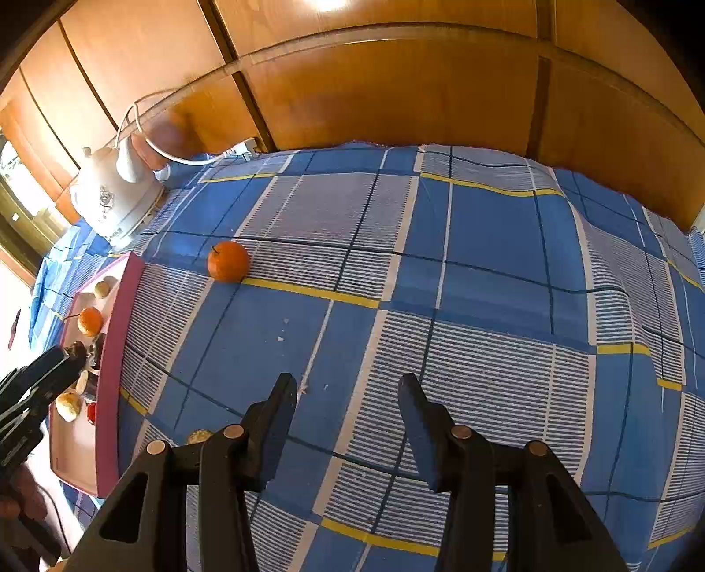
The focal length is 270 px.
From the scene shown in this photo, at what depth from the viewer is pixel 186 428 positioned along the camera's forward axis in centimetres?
17.8

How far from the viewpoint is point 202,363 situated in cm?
20.4

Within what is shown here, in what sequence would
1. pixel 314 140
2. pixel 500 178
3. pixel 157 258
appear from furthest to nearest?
pixel 314 140, pixel 157 258, pixel 500 178

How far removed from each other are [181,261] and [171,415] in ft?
0.578

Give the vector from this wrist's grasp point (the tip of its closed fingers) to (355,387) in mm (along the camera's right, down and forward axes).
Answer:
(4, 16, 45)

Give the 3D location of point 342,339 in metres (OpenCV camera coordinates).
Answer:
(-0.003, 0.023, 0.192)

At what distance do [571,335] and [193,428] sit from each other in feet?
0.996

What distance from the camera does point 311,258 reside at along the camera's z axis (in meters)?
0.232

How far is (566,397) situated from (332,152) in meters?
0.354

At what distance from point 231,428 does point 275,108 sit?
0.404m

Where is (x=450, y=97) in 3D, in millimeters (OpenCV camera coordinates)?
(122, -247, 230)

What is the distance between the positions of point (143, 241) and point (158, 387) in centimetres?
25.8

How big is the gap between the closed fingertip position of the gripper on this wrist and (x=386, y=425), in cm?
5.3

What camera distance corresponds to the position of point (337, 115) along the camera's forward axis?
0.976ft

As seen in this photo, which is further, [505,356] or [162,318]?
[162,318]

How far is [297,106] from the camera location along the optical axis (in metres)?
0.296

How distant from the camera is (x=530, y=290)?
17.7 cm

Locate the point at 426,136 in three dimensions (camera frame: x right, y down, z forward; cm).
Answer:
(10.3, -22.3, 29.1)

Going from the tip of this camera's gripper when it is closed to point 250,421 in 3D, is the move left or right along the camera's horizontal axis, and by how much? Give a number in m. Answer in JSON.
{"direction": "left", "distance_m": 0.033}

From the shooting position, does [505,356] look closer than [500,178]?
Yes

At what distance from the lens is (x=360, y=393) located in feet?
0.562

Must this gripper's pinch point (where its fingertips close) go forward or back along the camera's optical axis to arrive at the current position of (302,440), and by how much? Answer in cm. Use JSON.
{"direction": "forward", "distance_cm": 3.4}

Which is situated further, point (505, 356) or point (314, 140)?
point (314, 140)

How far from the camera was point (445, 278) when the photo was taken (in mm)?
197

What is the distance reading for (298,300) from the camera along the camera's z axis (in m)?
0.215

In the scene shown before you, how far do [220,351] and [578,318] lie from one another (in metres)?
0.293

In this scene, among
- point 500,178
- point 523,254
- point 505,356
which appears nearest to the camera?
point 505,356
